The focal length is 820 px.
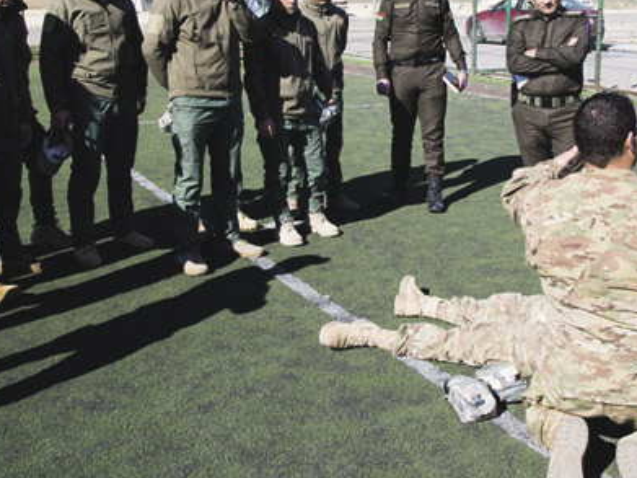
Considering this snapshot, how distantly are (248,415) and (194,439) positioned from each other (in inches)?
11.7

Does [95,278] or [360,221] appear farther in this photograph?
[360,221]

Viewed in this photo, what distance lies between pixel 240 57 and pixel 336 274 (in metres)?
1.72

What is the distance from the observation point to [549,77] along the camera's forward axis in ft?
20.1

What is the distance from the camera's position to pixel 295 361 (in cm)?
430

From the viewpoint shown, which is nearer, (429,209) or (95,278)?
(95,278)

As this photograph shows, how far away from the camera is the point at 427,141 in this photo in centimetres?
715

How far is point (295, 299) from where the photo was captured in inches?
204

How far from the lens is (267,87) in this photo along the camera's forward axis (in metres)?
6.18

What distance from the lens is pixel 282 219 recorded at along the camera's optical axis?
20.9 ft

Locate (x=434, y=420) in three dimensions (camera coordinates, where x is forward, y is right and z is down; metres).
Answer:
(3.69, 0.52, 0.80)

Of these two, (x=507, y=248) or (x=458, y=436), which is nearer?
(x=458, y=436)

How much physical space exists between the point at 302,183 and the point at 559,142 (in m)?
2.04

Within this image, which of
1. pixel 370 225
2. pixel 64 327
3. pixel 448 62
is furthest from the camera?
pixel 448 62

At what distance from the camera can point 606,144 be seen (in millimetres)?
3099

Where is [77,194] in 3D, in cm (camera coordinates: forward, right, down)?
(594, -175, -32)

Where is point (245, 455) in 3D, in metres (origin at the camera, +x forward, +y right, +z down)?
(3.44, -0.30, 0.90)

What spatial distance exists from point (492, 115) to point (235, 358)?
8.83 m

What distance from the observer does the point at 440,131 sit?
7.15m

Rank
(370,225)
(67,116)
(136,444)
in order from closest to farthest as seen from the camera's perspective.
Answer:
(136,444) < (67,116) < (370,225)

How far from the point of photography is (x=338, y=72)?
283 inches

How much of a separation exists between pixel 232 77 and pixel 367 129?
5.91m

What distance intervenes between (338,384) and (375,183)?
4.48 meters
